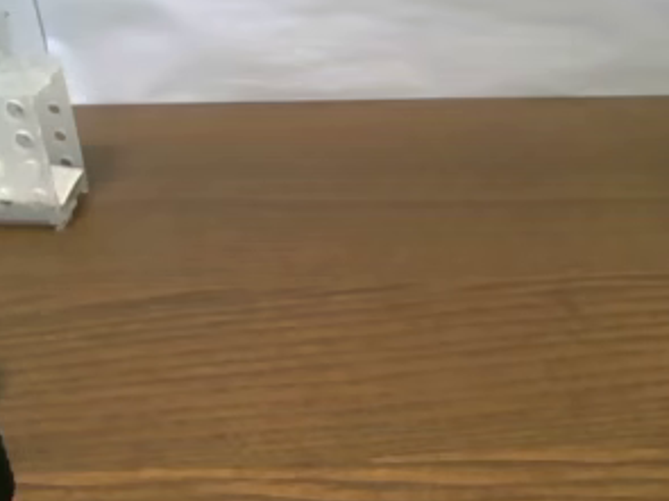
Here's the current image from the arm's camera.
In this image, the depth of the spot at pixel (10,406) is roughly 0.35 m.
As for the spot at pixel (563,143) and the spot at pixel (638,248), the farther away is the spot at pixel (563,143).
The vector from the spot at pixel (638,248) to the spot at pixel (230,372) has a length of 0.26 m.
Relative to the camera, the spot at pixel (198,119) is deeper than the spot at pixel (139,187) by 0.09 m.
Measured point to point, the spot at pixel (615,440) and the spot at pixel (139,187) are 0.34 m apart.
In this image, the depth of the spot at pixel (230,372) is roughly 0.36 m.
